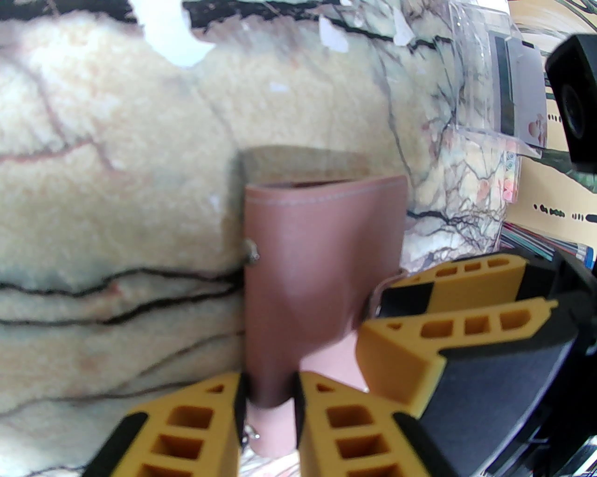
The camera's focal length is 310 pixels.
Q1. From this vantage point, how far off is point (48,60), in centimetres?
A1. 4.1 centimetres

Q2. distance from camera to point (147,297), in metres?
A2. 0.069 metres

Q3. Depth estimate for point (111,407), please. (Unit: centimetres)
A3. 6.7 centimetres

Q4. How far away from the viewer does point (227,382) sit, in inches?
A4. 3.1 inches

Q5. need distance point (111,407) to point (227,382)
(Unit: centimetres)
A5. 3.5 centimetres

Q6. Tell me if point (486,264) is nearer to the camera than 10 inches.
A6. yes

